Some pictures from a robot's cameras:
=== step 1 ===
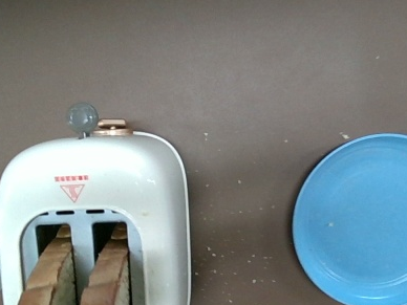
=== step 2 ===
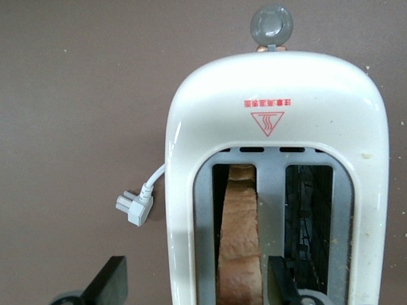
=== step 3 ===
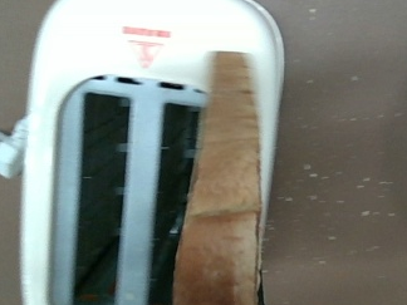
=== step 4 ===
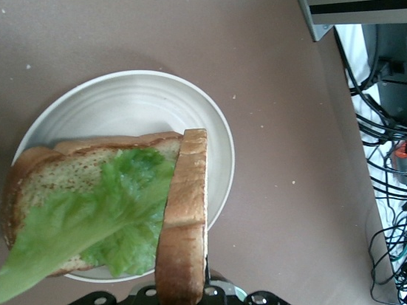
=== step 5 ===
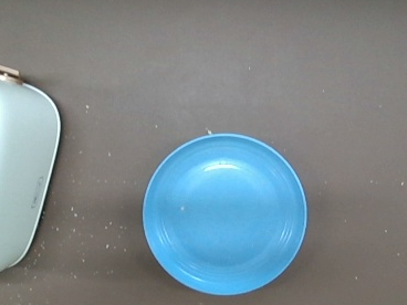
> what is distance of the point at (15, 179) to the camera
41.7 cm
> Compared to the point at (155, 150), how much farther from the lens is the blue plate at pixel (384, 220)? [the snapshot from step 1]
10.2 cm
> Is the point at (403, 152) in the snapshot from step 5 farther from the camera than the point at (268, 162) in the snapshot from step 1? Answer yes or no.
yes
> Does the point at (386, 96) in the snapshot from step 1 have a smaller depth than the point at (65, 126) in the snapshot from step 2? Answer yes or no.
no
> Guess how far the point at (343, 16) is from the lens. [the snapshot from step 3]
37.4 cm
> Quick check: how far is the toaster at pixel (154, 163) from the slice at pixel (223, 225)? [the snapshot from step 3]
14.9 cm
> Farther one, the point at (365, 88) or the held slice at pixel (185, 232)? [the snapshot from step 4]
the point at (365, 88)
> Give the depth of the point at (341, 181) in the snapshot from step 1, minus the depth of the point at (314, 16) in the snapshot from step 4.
12.8 cm
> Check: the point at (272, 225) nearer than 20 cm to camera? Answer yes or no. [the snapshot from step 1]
no
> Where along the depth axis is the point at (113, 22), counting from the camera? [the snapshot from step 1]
44.9 cm
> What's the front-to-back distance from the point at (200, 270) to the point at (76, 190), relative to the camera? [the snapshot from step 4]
9.9 cm
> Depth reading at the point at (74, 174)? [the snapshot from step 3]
26.5 cm
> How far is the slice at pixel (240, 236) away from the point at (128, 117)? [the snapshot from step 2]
24.4 cm
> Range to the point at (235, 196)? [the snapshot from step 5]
53.4 cm
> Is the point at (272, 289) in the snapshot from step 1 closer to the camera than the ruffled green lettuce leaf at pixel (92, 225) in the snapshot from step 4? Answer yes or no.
no
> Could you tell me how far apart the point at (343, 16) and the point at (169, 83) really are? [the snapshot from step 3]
19.6 cm
